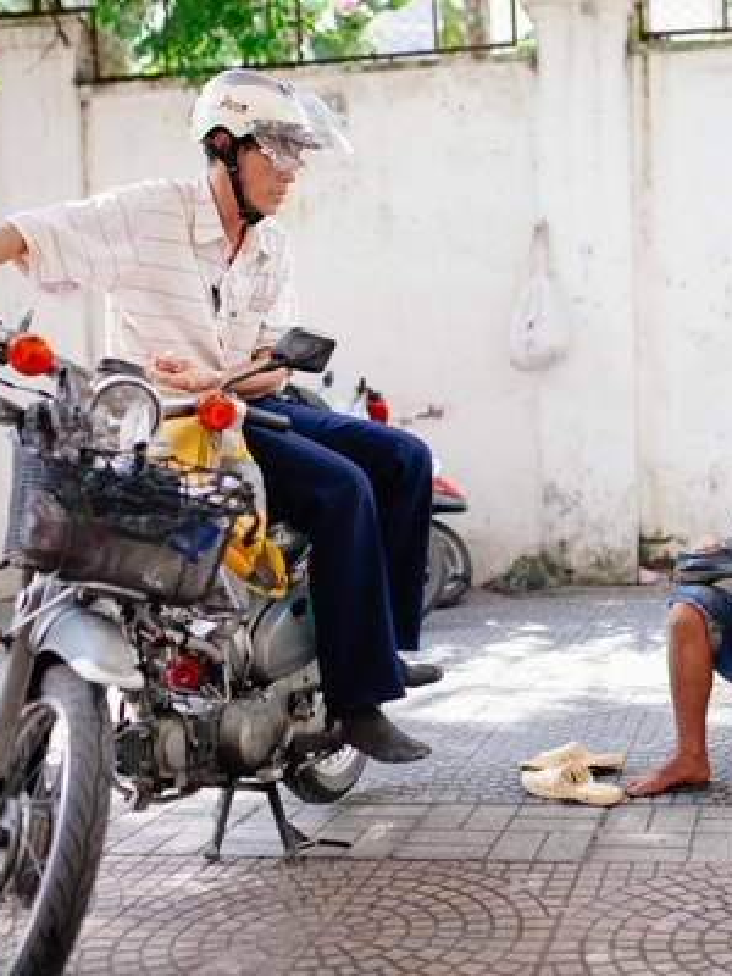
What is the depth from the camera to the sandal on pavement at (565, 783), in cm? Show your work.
Opposite edges: (520, 776), (622, 790)
Actual size parallel to the image plane ≈ 30.7 cm
Size in the image = √((622 - 520)² + (790 - 776)²) = 103 px
Focal length ≈ 1430 px
Depth = focal length × actual size / size in the image = 1430 × 30.7 / 103 = 426.2 cm
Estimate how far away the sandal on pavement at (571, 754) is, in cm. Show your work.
Opposite edges: (520, 762), (623, 762)
Actual size parallel to the image plane ≈ 32.9 cm
Size in the image = 623 - 520 = 103 px
Depth = focal length × actual size / size in the image = 1430 × 32.9 / 103 = 456.8 cm
